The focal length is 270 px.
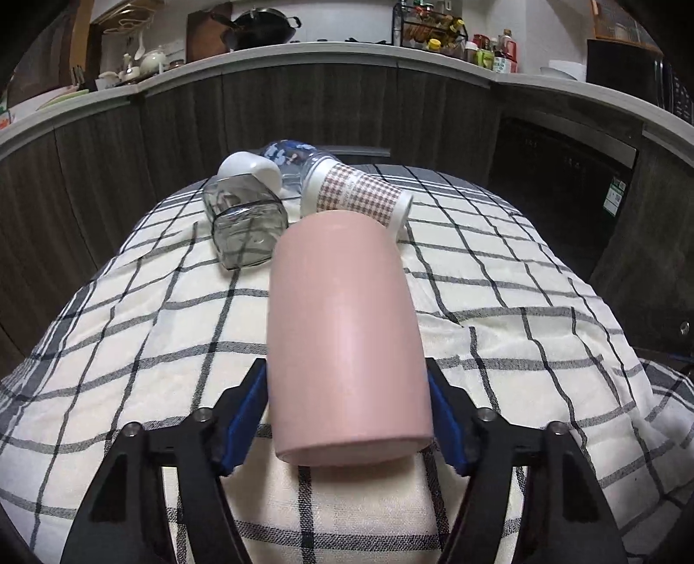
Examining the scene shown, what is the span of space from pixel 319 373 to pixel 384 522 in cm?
7.8

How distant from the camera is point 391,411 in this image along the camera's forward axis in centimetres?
7.5

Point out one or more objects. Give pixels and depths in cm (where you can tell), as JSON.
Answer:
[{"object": "checked cloth", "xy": [129, 347], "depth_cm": 14.4}, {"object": "clear plastic bottle", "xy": [295, 156]}, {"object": "white cup", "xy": [251, 169]}, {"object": "pink cup", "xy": [347, 334], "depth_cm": 8.9}, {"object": "checked paper cup", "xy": [357, 195], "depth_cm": 22.4}, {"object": "grey glass", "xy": [247, 229]}]

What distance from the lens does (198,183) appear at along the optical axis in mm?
407

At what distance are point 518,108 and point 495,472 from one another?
101.9 cm

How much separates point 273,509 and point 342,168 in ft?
0.856

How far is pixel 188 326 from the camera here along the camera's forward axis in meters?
0.165

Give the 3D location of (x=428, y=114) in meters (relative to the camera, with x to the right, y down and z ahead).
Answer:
(0.300, -0.640, 0.754)

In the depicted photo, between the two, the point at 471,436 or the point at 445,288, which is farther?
the point at 445,288

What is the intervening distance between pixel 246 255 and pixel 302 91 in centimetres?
81.5

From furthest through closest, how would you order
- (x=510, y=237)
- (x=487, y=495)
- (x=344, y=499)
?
(x=510, y=237)
(x=344, y=499)
(x=487, y=495)

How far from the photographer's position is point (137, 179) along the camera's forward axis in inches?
29.31

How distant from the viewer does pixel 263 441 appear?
11.2 centimetres

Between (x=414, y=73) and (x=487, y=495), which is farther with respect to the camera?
(x=414, y=73)

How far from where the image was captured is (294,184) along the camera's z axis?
30.6cm

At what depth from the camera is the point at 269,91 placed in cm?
68.4

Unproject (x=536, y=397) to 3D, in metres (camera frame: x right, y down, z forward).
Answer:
(0.122, 0.065, 0.127)

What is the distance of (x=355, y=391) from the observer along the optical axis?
7.8 cm
